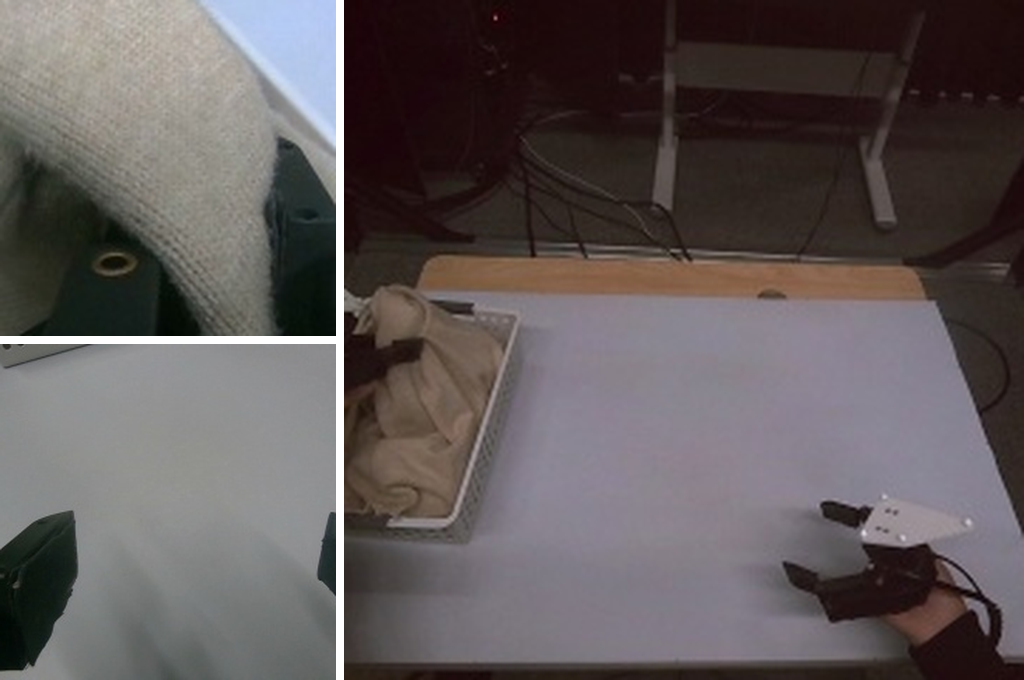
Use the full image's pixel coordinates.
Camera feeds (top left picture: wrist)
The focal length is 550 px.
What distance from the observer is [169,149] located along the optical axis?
3.28 inches

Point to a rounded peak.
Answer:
[49, 96]

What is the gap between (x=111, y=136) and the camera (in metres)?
0.081

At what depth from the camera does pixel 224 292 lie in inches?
3.15

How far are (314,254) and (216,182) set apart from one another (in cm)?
1.8

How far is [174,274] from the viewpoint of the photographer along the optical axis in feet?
0.263

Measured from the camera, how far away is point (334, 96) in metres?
0.317

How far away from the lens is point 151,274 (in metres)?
0.074

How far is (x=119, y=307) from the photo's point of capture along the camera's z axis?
6.7cm

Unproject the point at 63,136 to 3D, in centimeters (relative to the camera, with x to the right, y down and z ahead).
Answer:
(-1.5, -0.5, 8.0)

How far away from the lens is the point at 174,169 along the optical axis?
0.083 metres

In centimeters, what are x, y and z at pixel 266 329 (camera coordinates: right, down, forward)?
(1.5, 2.4, 8.2)

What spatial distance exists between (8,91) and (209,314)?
0.145 feet
